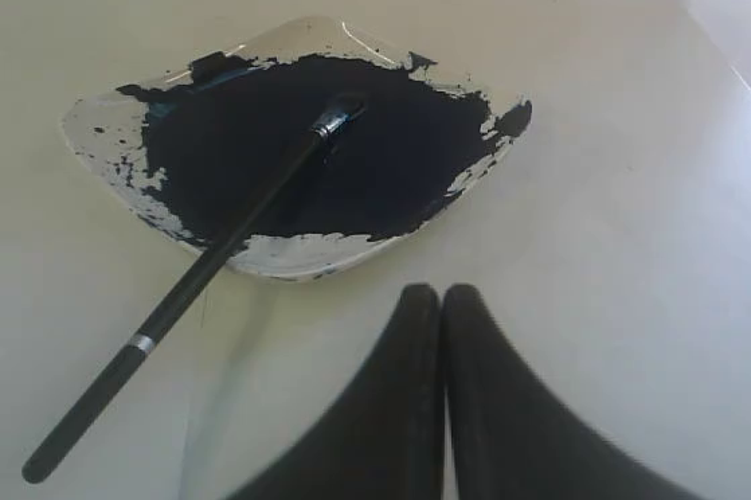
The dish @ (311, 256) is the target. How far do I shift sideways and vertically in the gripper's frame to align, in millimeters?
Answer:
left by 60, then down by 94
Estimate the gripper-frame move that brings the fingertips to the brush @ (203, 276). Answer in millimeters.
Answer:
left by 101, then down by 80, then forward by 162
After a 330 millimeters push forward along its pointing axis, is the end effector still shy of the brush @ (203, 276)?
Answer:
No.
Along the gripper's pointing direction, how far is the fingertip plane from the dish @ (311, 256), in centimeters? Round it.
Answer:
20
